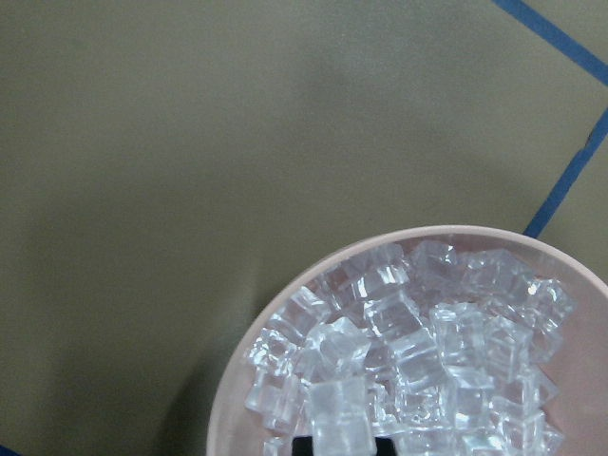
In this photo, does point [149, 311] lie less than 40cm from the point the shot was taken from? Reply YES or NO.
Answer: YES
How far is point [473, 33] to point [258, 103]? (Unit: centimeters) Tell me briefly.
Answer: Best guess: 13.2cm.
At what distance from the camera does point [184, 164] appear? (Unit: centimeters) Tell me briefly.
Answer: It's roughly 25.6cm from the lens.
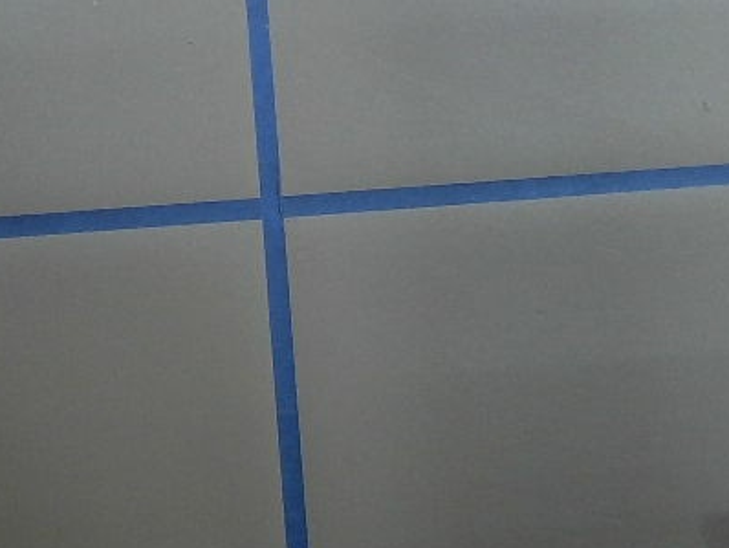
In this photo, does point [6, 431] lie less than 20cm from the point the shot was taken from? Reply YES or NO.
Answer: NO
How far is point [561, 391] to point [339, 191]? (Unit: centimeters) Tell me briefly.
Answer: Best guess: 13.6cm.
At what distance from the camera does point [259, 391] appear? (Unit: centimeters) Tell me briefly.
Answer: It's roughly 38.3cm from the lens.
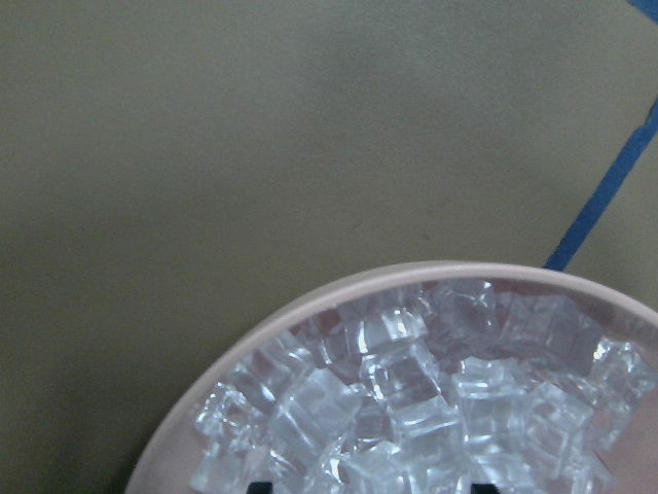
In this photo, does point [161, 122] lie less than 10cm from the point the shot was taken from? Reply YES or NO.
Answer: NO
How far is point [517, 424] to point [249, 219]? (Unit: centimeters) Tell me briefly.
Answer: Best guess: 13.8cm.
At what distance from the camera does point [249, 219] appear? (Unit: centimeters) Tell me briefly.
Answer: It's roughly 21.5cm from the lens.
